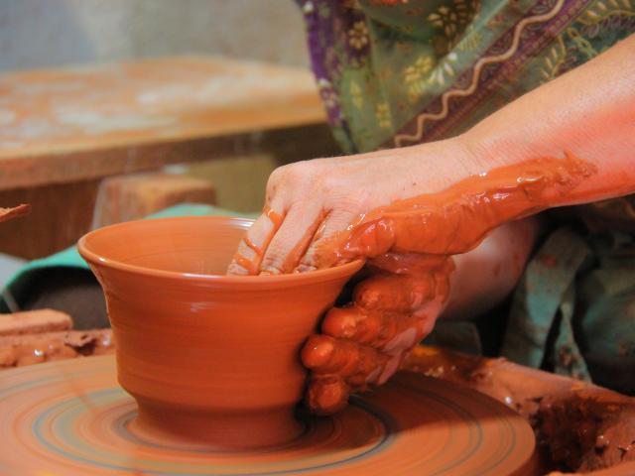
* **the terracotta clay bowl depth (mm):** 933
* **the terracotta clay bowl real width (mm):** 170
